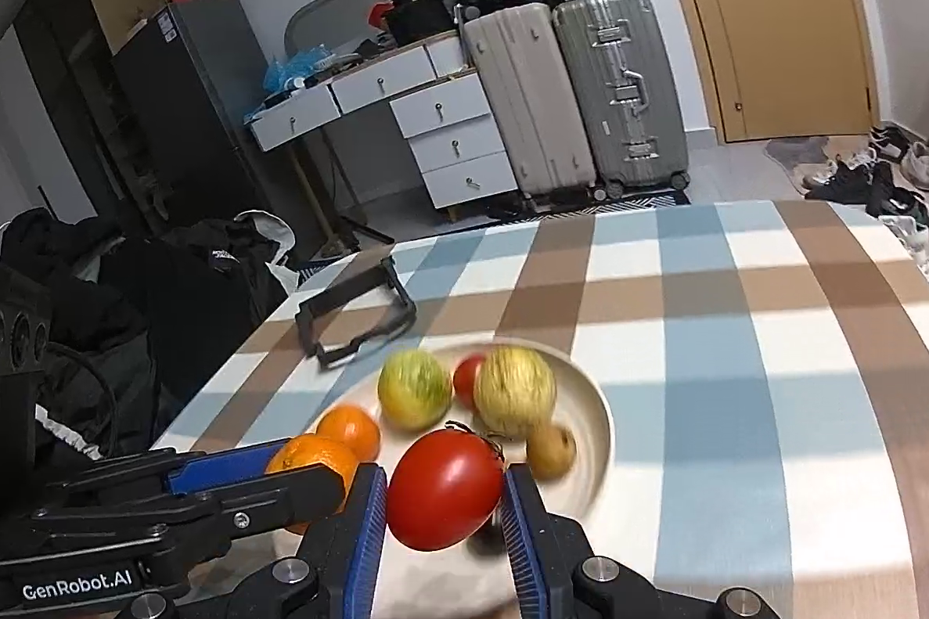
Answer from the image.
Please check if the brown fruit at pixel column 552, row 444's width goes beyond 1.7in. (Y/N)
N
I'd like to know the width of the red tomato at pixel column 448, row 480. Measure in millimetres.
27mm
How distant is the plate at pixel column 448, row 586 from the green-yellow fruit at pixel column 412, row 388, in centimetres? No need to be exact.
12cm
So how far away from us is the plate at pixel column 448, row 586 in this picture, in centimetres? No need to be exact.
21cm
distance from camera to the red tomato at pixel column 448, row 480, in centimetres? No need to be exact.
12cm
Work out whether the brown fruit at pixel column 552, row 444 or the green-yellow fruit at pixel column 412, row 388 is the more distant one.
The green-yellow fruit
